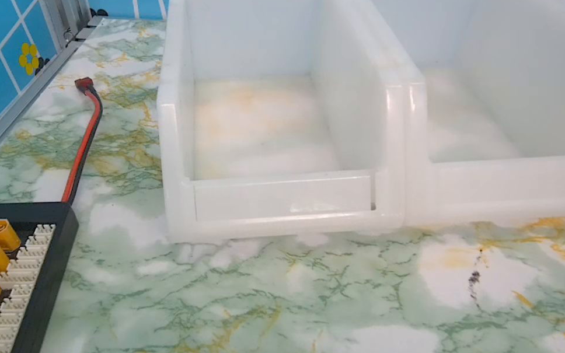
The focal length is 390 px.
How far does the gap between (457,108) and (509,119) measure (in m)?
0.035

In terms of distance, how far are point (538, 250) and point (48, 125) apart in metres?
0.333

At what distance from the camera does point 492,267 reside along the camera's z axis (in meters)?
0.235

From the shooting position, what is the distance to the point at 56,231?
0.661 feet

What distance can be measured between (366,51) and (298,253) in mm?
110

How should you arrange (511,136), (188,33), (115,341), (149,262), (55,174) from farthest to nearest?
(511,136) → (188,33) → (55,174) → (149,262) → (115,341)

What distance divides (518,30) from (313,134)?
145mm

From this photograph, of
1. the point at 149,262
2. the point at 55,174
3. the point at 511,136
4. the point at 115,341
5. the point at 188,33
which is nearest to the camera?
the point at 115,341

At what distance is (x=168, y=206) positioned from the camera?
0.629 feet

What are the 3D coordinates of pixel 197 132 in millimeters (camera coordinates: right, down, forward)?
(-65, -32, 291)

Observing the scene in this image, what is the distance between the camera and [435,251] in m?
0.239

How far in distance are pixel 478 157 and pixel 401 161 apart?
11.4 cm

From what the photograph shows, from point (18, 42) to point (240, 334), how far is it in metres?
0.369

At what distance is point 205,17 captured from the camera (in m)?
0.292

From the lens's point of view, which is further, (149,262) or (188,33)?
(188,33)

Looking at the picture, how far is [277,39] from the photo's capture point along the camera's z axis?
0.317m

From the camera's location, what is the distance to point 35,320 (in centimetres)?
17.3

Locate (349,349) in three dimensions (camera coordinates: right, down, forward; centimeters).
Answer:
(3.0, 7.7, 19.7)

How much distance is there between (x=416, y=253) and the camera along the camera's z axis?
23.7cm

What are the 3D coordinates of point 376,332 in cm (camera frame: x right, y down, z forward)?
(4.4, 7.1, 20.3)

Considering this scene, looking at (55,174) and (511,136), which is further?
(511,136)

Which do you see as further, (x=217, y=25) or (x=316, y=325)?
(x=217, y=25)

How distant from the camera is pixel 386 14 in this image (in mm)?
321
